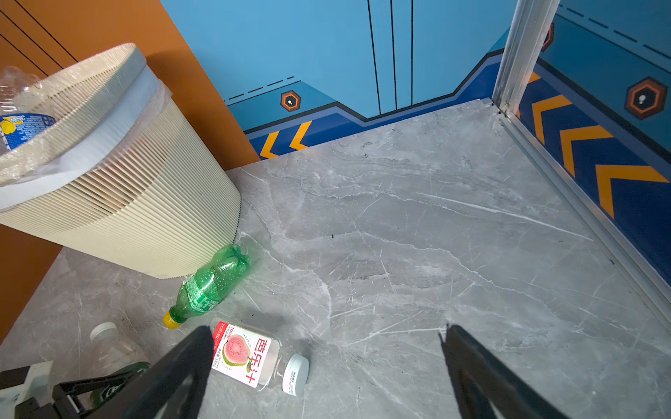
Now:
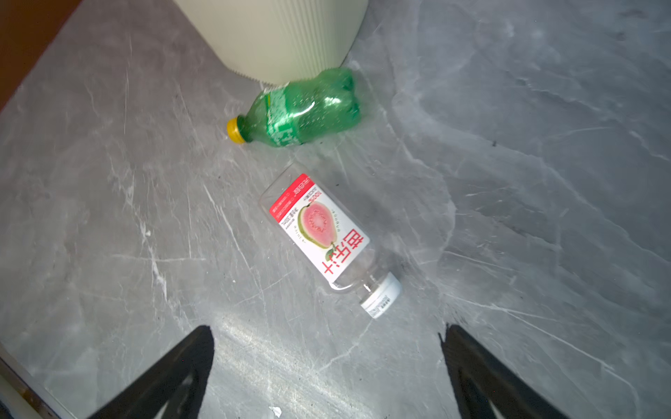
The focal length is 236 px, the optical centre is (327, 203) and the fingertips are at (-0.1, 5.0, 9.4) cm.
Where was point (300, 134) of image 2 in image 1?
[214, 296]
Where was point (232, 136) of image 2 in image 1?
[170, 325]
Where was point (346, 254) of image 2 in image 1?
[259, 359]
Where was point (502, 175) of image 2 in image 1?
[343, 251]
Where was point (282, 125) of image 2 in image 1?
[199, 298]
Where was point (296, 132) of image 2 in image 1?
[211, 296]
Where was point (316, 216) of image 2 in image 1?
[234, 345]
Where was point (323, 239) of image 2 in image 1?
[241, 358]
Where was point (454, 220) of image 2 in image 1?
[328, 293]
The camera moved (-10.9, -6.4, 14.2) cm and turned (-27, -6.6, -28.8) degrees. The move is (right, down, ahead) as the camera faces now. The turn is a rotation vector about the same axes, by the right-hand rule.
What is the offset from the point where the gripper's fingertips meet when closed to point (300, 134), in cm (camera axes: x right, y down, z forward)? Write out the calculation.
Same point in image 1: (214, 296)
Lens distortion: small
With the camera's turn undone = (214, 296) rotated by (27, 6.6, 28.8) degrees = (245, 129)
Parallax in x = 245 − 300 = -55 px
Pixels from centre = 245 − 327 = -82 px
Depth = (focal length × move right − pixels from centre × move ahead) / parallax = (236 × (-10.9) − (-82) × 14.2) / (-55) = (-2572.4 − (-1164.4)) / (-55) = -1408 / (-55) = 25.6 cm
Right of the camera ≈ -3.0 cm
Down from the camera ≈ -7.0 cm
From the fingertips = (right, down, depth) − fingertips = (-3.0, -7.0, 25.6) − (-0.1, 5.0, 9.4) = (-2.9, -12.0, 16.2) cm
Between the fingers? no
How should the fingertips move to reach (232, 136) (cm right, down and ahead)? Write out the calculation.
Same point in image 1: (170, 325)
Lens distortion: small
With the camera's turn undone = (170, 325) rotated by (27, 6.6, 28.8) degrees = (204, 133)
Parallax in x = 204 − 232 = -28 px
Pixels from centre = 204 − 327 = -123 px
Depth = (focal length × move right − pixels from centre × move ahead) / parallax = (236 × (-10.9) − (-123) × 14.2) / (-28) = (-2572.4 − (-1746.6)) / (-28) = -825.8 / (-28) = 29.5 cm
Right of the camera ≈ -11.9 cm
Down from the camera ≈ -7.8 cm
From the fingertips = (right, down, depth) − fingertips = (-11.9, -7.8, 29.5) − (-0.1, 5.0, 9.4) = (-11.8, -12.8, 20.1) cm
Between the fingers? no
